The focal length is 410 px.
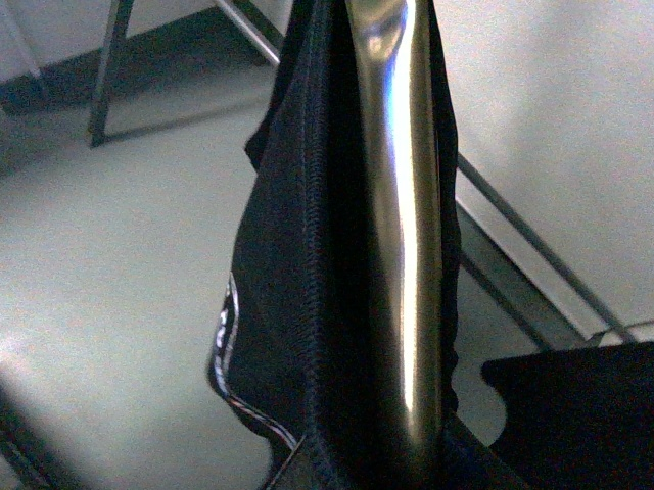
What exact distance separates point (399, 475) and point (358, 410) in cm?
1.6

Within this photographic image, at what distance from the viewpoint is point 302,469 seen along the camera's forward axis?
0.199ft

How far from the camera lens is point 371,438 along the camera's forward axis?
7.7 cm

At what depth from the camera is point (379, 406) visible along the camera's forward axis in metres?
0.080

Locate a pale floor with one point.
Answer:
[113, 265]

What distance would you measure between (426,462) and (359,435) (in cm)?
1.2

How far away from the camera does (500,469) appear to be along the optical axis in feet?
0.204

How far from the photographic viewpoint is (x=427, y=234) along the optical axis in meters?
0.083

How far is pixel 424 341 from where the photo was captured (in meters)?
0.079

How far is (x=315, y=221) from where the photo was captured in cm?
7.7

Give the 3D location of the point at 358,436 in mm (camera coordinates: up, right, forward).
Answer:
(-32, 5, 70)

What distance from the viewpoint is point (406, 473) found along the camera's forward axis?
0.248 ft

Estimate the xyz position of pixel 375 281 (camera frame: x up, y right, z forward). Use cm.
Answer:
(-0.6, 1.0, 8.4)
